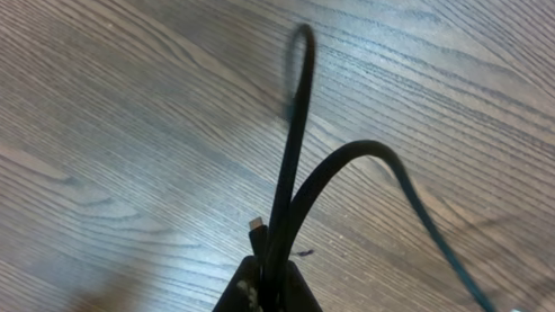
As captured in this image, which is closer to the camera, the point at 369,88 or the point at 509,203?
the point at 369,88

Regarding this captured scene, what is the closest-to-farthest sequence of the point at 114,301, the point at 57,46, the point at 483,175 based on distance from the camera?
the point at 57,46, the point at 483,175, the point at 114,301

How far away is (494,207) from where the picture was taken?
342 mm

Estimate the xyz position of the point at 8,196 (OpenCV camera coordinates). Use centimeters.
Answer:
(-24.9, 3.7, 33.5)

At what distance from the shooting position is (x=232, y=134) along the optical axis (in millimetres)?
316

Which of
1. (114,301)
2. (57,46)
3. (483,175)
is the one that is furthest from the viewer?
(114,301)

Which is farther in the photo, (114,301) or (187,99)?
(114,301)

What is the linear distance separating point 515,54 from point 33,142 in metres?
0.416

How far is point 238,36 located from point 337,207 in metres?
0.175

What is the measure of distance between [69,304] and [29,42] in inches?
10.22

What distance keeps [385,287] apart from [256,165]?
0.184 metres

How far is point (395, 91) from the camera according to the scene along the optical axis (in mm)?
306

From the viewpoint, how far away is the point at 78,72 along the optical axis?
0.298m

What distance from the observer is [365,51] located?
0.966 feet

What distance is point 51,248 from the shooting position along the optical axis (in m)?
0.353

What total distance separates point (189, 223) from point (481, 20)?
304 millimetres

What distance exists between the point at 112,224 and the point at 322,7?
0.271 meters

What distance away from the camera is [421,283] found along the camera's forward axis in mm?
369

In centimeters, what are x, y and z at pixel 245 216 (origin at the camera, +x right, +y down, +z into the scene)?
(-2.9, 5.6, 34.3)

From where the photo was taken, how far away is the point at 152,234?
0.349 metres

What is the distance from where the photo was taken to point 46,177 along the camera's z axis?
328 mm

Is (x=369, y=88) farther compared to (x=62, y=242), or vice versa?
(x=62, y=242)

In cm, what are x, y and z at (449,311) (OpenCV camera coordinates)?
(17.9, 16.1, 38.1)
